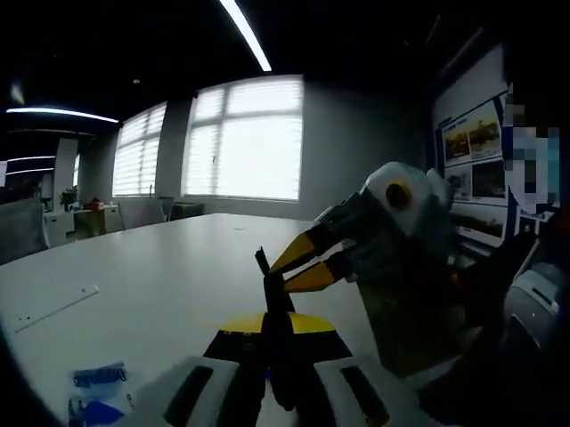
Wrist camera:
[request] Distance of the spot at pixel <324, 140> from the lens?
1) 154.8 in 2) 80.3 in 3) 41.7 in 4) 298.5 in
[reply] 2) 80.3 in
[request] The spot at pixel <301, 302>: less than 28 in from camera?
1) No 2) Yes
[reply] 2) Yes
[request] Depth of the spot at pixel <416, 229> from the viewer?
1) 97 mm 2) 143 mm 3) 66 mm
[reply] 2) 143 mm
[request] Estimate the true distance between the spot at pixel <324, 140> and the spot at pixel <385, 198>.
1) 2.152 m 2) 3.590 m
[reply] 1) 2.152 m
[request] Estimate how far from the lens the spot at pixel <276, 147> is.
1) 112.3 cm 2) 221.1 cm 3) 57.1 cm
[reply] 2) 221.1 cm
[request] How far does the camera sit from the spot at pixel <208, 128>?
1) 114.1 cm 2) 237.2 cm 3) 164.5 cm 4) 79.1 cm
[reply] 2) 237.2 cm
